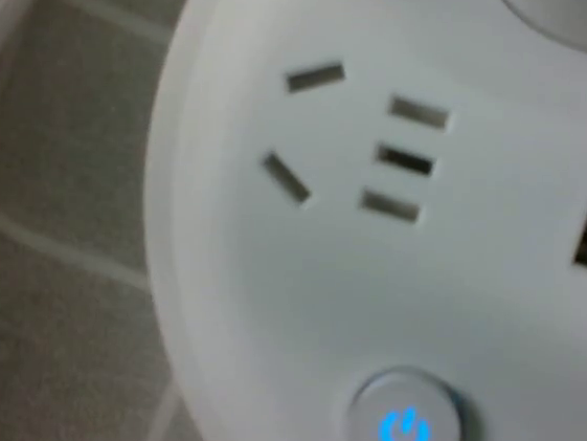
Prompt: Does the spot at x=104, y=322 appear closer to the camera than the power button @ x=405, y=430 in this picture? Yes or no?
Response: no

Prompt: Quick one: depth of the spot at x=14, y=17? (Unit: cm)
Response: I'd say 15 cm.

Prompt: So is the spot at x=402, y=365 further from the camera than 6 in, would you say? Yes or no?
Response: no

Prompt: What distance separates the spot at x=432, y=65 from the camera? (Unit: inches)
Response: Roughly 5 in.

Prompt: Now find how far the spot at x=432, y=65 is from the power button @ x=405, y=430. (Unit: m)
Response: Best guess: 0.05 m.

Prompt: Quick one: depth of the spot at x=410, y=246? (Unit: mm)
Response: That's 122 mm.

